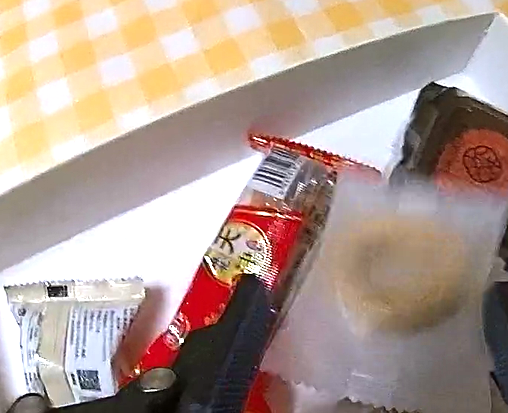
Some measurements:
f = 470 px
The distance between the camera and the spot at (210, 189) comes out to 24.5 cm.
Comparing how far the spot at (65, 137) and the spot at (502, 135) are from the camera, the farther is the spot at (65, 137).
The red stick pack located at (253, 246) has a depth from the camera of 21.0 cm.
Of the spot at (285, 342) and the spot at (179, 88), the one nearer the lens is the spot at (285, 342).
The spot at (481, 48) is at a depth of 25.1 cm.
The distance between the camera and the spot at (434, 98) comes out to 23.9 cm.
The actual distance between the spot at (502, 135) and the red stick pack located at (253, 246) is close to 13.9 cm.
